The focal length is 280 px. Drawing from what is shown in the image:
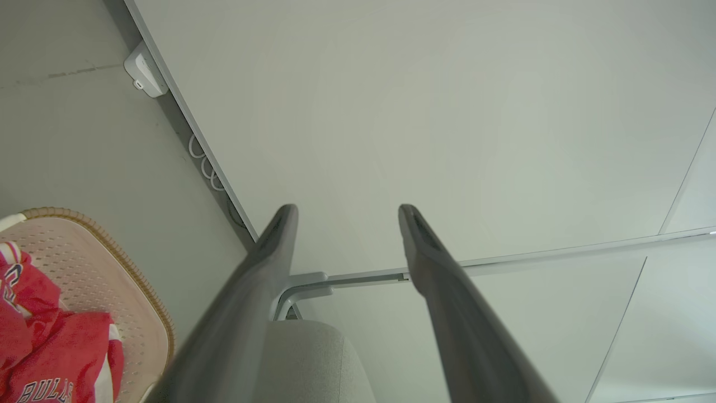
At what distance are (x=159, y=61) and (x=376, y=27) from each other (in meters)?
0.466

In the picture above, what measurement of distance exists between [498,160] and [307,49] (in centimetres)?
50.7

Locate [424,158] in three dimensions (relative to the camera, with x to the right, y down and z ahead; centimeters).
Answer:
(16.7, -8.4, 67.4)

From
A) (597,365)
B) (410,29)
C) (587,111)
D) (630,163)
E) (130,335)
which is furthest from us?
(597,365)

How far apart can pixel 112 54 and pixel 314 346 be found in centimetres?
77.0

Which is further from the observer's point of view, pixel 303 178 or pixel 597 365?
pixel 597 365

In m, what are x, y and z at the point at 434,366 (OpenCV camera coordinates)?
(0.349, 0.771, 1.195)

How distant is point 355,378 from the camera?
0.644m

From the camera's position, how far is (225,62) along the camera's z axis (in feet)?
1.892

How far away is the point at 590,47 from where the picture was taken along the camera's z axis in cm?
52.5

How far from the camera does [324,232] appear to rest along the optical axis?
0.820 m

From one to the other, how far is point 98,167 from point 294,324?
21.59 inches

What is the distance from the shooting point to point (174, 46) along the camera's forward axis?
0.561 metres

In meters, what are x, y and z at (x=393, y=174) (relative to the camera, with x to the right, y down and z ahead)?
(0.096, -0.045, 0.703)

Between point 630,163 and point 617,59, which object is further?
point 630,163

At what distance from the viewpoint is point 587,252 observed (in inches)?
31.70

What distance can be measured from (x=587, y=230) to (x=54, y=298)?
1149mm

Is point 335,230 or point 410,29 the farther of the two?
point 335,230

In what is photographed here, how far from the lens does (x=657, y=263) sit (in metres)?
0.789

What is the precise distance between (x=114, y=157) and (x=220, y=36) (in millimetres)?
318

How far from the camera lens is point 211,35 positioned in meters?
0.548

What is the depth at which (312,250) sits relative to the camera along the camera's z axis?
866 millimetres

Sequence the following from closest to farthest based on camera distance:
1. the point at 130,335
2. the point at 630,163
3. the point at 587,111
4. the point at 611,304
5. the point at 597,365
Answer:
the point at 130,335 < the point at 587,111 < the point at 630,163 < the point at 611,304 < the point at 597,365
